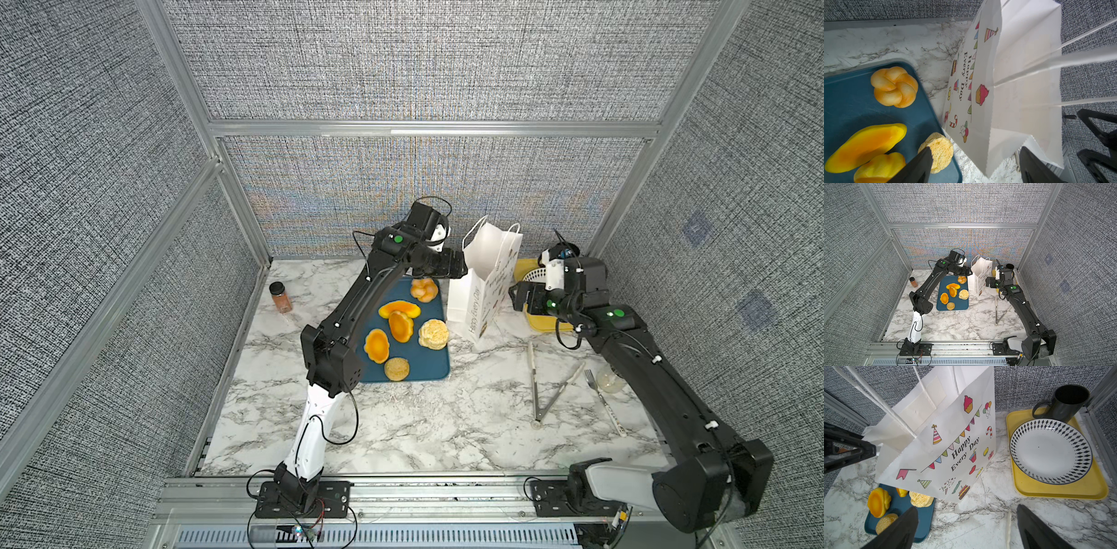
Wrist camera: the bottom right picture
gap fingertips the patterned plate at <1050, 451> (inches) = 14.5
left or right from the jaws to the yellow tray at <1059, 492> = right
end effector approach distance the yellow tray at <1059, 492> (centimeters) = 15.3
